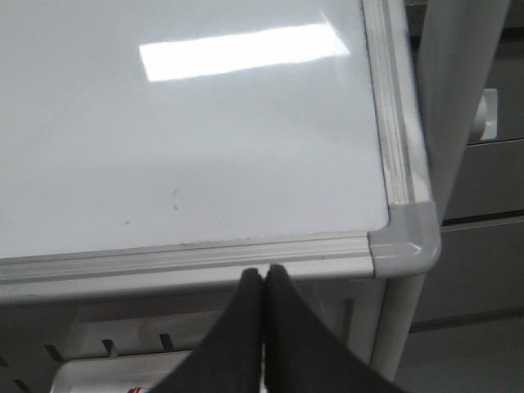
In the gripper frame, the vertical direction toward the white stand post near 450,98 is up.
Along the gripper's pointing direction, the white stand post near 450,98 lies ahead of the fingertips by 6.9 centimetres.
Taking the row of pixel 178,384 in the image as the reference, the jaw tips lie above it.
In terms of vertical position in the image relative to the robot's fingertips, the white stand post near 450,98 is further up.
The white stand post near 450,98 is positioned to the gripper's right.
